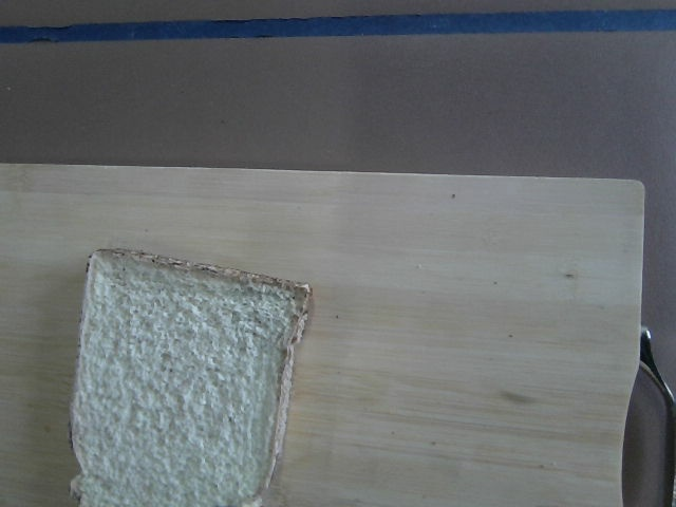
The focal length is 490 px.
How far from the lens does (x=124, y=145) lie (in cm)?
27.0

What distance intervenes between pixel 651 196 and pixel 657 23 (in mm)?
83

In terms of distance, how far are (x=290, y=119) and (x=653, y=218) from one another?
18.2 cm

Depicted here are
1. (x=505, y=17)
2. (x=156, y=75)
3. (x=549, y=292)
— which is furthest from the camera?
(x=156, y=75)

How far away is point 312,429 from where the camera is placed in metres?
0.23

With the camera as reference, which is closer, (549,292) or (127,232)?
(549,292)

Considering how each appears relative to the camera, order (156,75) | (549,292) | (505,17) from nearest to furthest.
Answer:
(549,292), (505,17), (156,75)

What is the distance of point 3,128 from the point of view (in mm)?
282

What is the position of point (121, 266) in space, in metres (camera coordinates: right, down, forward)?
(-0.108, 0.007, 0.242)

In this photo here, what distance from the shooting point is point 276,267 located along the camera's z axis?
9.48 inches

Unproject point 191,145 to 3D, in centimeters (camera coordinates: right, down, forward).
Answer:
(-8.0, -5.8, 26.4)

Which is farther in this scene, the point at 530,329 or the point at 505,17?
the point at 505,17

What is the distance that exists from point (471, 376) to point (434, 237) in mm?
66

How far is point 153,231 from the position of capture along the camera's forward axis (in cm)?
25.2

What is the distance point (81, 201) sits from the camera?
258 millimetres

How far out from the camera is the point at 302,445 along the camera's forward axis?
232mm

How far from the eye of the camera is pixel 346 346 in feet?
0.77

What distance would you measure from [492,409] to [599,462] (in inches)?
1.99

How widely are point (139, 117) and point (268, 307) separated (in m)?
0.13

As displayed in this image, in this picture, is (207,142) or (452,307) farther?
(207,142)

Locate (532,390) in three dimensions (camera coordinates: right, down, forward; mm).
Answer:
(87, 62, 220)

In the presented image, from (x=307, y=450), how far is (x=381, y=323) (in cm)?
7.0

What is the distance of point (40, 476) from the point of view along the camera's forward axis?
0.25 metres
